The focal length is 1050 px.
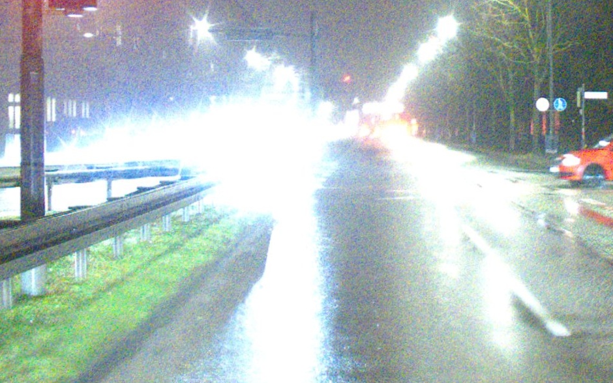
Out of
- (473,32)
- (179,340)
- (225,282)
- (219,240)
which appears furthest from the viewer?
(473,32)

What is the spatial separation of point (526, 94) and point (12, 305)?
153 feet

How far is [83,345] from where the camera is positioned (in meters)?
6.92

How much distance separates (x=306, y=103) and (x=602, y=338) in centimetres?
3461

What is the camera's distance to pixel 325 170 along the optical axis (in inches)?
1664

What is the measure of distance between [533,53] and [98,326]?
2102 inches

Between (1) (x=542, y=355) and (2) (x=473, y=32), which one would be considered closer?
(1) (x=542, y=355)

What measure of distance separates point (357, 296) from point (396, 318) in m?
1.36

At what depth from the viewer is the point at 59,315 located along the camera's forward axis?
25.4ft

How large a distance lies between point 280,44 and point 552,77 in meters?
16.6

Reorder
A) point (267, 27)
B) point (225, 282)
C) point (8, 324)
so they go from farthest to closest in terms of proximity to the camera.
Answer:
point (267, 27) → point (225, 282) → point (8, 324)

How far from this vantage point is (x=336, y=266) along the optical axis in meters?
12.4

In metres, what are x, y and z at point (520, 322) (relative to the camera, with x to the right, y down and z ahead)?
(1.78, 1.05, 8.69)

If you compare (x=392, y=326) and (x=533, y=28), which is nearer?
(x=392, y=326)

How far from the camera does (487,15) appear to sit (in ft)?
185

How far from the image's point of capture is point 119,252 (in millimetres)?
11392

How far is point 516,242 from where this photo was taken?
14.6 m

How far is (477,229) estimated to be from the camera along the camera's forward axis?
1649cm

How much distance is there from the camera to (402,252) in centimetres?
1348

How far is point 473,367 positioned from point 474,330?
126 cm

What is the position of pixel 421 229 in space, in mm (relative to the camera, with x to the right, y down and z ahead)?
(1825, 578, 16668)

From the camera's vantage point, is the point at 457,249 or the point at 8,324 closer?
the point at 8,324

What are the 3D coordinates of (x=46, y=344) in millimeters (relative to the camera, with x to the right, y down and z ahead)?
(-1703, 957, 7204)
